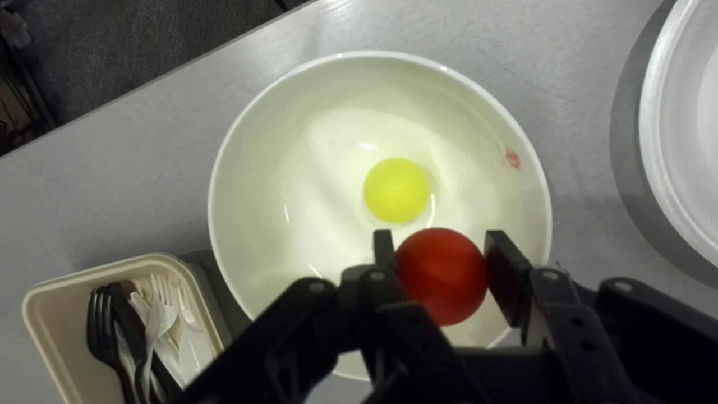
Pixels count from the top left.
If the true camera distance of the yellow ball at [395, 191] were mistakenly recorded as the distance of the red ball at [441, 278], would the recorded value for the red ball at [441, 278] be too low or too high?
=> too high
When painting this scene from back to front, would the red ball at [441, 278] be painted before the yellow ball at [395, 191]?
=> no
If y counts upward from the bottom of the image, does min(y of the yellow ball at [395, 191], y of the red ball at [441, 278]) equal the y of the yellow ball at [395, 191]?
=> no
